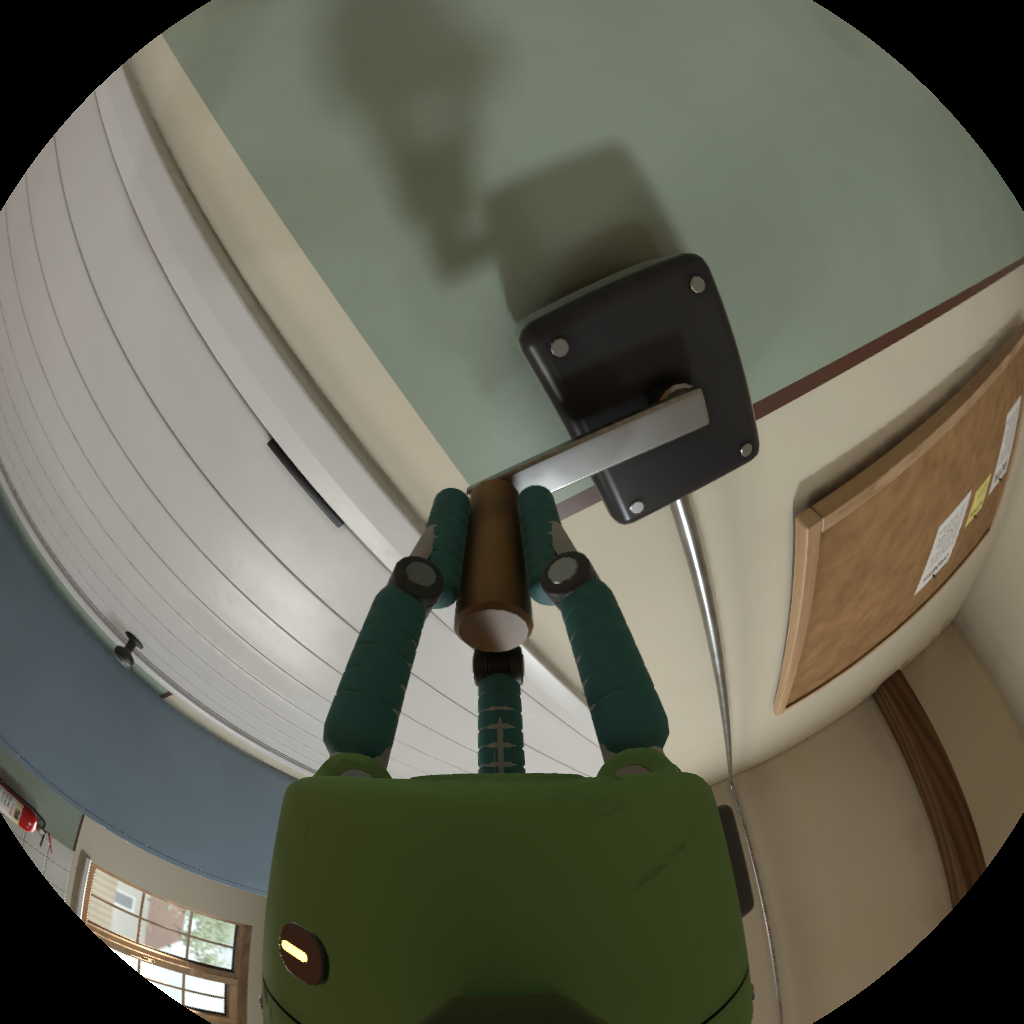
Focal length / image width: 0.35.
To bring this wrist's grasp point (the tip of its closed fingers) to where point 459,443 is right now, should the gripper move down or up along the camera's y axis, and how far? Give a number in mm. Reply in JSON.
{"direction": "up", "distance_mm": 57}

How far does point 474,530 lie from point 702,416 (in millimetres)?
105

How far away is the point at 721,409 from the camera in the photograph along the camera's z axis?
0.495 feet

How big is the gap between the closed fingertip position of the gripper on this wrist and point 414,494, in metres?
0.149

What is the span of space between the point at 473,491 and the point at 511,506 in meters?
0.021

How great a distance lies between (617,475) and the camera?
0.170 meters

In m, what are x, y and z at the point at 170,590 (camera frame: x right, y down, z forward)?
(-0.471, 0.108, 0.325)

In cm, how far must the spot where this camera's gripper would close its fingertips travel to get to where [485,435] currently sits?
12.5

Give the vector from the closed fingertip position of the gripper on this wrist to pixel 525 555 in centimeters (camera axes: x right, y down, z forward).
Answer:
(1.0, 0.3, -2.4)

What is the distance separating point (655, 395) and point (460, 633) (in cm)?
12.2

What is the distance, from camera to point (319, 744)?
0.573 metres

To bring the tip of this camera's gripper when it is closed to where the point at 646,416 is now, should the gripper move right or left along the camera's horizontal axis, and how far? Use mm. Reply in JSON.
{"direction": "right", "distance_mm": 60}

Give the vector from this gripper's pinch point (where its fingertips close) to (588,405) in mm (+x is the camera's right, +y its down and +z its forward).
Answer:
(40, -57, 21)

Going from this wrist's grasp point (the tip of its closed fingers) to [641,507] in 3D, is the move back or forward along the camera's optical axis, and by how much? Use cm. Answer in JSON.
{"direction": "forward", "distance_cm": 4.8}

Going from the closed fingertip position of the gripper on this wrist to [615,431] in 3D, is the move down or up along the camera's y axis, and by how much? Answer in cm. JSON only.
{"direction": "up", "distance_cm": 4.2}

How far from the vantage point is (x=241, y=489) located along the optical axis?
25.2 cm

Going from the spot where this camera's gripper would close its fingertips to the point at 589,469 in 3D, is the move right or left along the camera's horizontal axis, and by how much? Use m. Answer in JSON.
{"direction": "right", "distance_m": 0.038}

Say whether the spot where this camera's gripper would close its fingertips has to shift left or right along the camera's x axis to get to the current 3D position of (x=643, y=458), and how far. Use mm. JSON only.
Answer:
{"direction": "right", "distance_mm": 70}

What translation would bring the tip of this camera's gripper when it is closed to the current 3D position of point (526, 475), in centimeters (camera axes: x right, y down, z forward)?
(1.2, -2.5, 1.7)

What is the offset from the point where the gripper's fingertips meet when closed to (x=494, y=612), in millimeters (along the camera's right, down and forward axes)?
(2, 16, -41)
